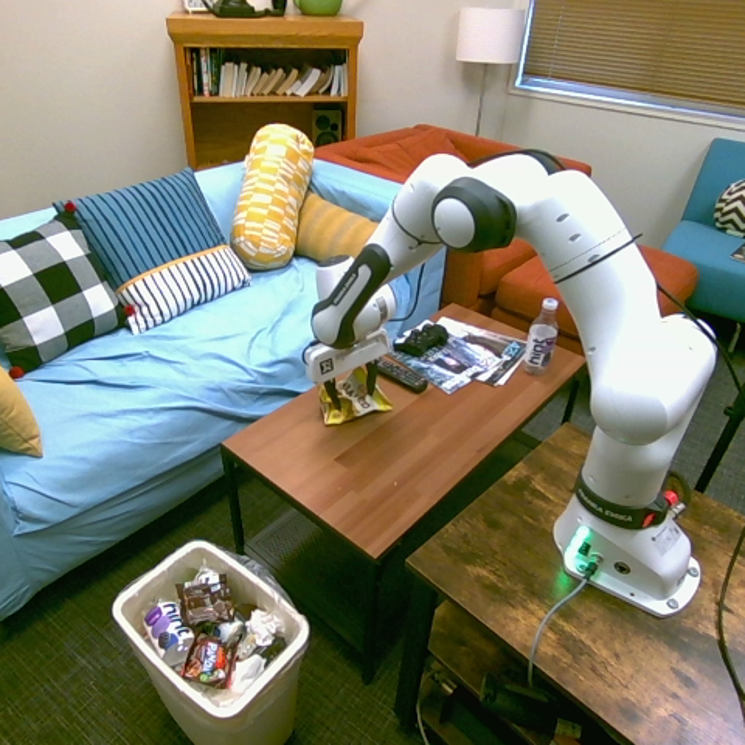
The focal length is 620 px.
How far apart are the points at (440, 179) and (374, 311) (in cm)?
32.0
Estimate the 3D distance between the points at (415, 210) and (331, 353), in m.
0.434
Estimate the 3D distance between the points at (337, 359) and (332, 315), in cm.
21.6
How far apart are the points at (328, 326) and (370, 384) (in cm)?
31.4
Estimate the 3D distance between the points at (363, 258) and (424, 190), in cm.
15.6
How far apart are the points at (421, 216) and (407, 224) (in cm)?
3.2
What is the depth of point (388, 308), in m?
1.187
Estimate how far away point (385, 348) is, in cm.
137.2
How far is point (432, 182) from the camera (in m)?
0.909
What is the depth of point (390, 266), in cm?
100.7
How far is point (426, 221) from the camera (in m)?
0.946
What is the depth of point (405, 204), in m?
0.959
